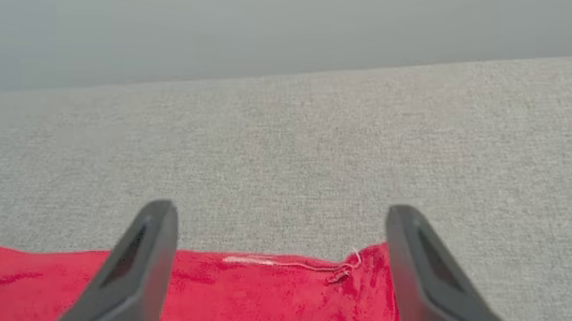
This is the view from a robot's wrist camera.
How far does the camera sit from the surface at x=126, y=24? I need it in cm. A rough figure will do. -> 66 centimeters.
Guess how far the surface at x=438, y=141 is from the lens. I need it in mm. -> 335 millimeters.
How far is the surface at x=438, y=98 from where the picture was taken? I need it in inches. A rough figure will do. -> 15 inches.
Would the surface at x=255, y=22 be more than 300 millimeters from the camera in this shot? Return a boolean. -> True
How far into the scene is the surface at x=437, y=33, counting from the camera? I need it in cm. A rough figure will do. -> 63 centimeters.
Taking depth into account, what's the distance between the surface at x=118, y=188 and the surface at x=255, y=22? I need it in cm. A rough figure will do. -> 37 centimeters.
